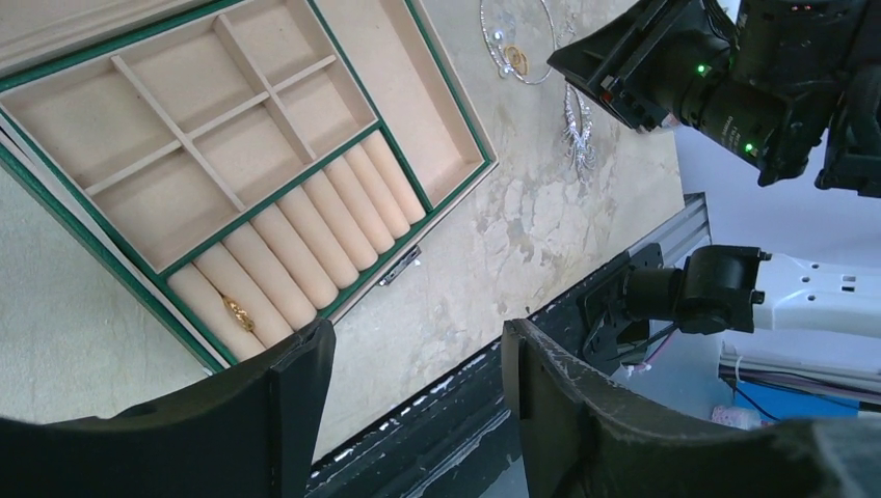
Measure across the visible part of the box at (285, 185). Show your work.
Real size ≈ 23.1 cm
Opposite edges: (23, 185), (475, 185)
Size in the image = 475 - 23 = 452 px
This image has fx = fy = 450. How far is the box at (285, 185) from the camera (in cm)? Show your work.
Distance = focal length · real size / size in the image = 450 · 23.1 / 452 = 23.0 cm
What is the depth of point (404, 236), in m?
0.279
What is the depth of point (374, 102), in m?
0.285
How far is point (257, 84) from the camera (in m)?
0.226
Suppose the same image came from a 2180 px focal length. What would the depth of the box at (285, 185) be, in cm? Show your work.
Distance = focal length · real size / size in the image = 2180 · 23.1 / 452 = 111.4 cm
